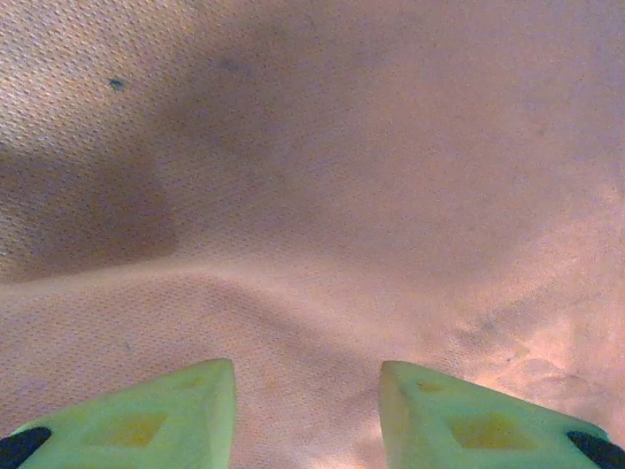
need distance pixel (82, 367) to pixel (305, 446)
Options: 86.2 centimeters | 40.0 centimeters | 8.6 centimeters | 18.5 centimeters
8.6 centimeters
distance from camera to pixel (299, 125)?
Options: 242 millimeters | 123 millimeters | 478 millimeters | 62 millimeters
123 millimeters
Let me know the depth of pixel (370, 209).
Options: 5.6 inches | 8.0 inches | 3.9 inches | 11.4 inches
5.6 inches
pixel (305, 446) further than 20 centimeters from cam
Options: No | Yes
No
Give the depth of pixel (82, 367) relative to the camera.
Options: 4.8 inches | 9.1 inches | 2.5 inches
4.8 inches
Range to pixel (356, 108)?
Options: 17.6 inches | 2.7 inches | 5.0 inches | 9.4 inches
5.0 inches
